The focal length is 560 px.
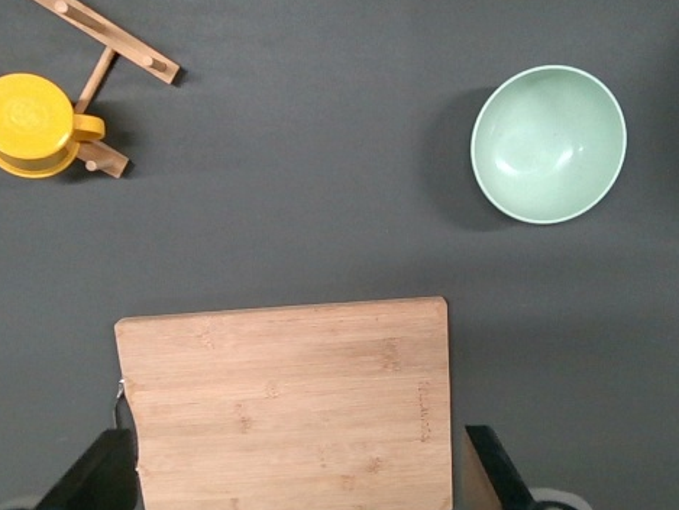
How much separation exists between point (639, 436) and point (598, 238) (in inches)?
8.95

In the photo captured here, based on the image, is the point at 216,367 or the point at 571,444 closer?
the point at 216,367

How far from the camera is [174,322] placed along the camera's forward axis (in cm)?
55.7

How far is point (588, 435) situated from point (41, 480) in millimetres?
596

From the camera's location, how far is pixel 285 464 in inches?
23.33

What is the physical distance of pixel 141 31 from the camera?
1.678ft

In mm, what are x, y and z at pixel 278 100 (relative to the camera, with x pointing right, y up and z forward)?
(-57, 145, 527)

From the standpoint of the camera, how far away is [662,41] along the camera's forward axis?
52.0 cm

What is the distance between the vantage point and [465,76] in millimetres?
524

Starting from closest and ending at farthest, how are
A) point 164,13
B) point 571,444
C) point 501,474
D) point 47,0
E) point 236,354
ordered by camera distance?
1. point 501,474
2. point 47,0
3. point 164,13
4. point 236,354
5. point 571,444

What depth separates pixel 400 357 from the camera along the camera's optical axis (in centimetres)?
56.7

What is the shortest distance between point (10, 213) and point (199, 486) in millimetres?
339

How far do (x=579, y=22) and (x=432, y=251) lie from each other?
252mm

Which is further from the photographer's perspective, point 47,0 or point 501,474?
point 47,0

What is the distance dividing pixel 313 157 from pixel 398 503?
0.378m

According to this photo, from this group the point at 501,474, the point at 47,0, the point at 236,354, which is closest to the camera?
the point at 501,474

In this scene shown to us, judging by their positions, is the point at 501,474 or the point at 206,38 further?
the point at 206,38

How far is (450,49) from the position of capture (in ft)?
1.703

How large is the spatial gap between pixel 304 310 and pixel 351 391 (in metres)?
0.098

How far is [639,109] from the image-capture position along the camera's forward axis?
1.746 ft

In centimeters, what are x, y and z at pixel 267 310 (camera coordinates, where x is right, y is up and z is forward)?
(-7.2, -5.5, 55.9)

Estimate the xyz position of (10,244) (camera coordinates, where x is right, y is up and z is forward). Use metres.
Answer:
(-0.327, 0.011, 0.552)

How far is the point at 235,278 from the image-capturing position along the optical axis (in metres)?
0.562
